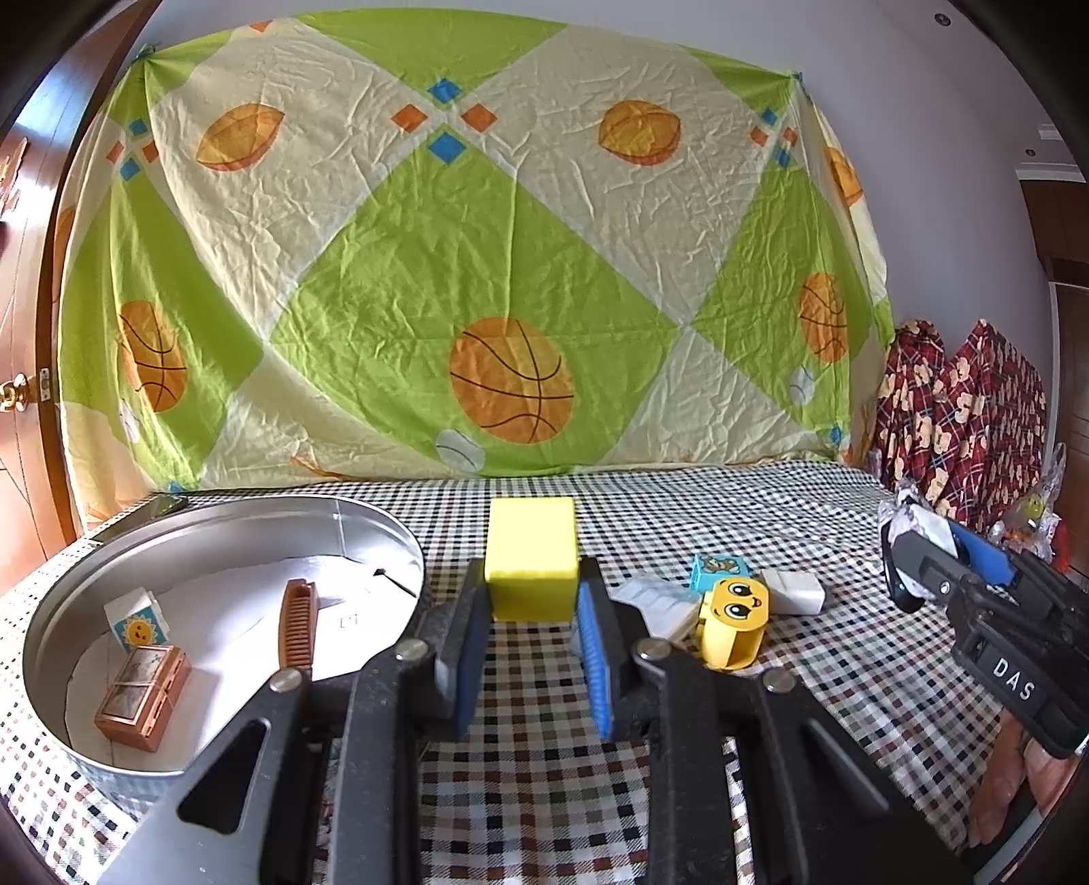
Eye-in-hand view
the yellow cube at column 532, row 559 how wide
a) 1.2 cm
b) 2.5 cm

b

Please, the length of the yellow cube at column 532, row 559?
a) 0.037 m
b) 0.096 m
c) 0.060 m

a

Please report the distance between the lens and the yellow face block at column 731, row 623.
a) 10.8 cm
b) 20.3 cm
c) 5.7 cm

b

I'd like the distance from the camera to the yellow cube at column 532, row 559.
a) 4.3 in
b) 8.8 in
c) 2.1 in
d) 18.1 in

a

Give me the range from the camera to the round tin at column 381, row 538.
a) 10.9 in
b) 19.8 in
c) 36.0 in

a

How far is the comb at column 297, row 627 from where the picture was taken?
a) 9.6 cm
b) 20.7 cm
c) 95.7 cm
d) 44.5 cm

b

